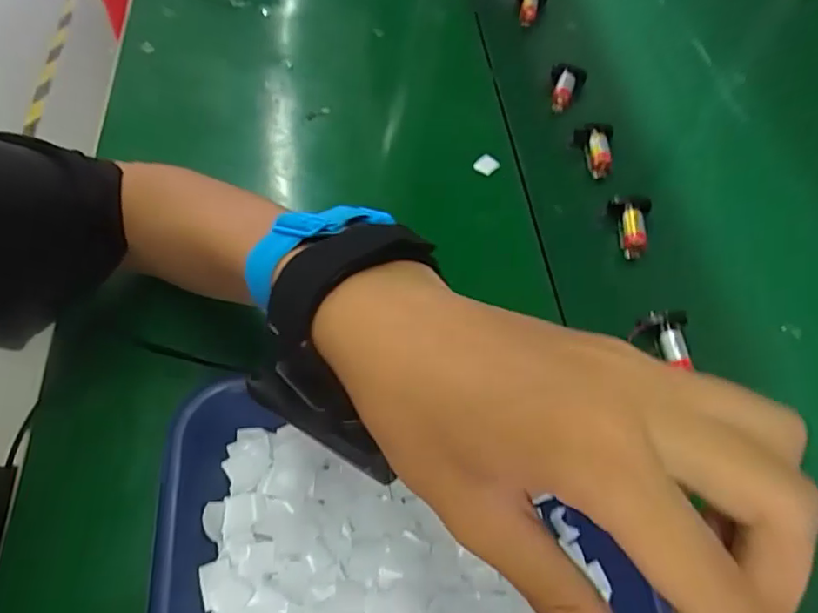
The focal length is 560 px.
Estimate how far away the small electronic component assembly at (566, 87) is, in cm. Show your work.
Endpoints: (560, 63), (560, 112)
Real span ≈ 4.7 cm
Apparent span = 112 − 63 = 49 px
Distance = focal length × real span ÷ apparent span = 560 × 4.7 ÷ 49 = 53.7 cm
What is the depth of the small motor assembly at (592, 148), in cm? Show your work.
Endpoints: (595, 122), (595, 180)
Real span ≈ 5.0 cm
Apparent span = 180 − 122 = 58 px
Distance = focal length × real span ÷ apparent span = 560 × 5.0 ÷ 58 = 48.3 cm
